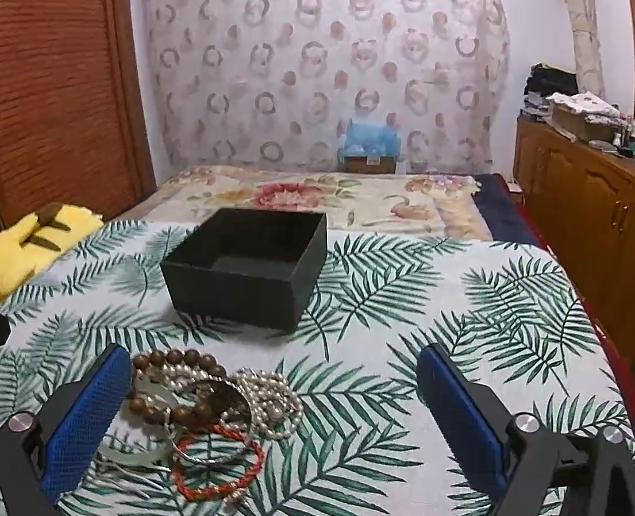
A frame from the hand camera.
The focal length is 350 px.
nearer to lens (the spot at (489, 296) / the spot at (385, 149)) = spot at (489, 296)
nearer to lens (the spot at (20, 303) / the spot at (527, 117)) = spot at (20, 303)
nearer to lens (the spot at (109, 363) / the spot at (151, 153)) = spot at (109, 363)
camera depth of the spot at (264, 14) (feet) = 6
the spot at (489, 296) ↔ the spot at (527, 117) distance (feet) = 7
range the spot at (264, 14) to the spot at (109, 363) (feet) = 7
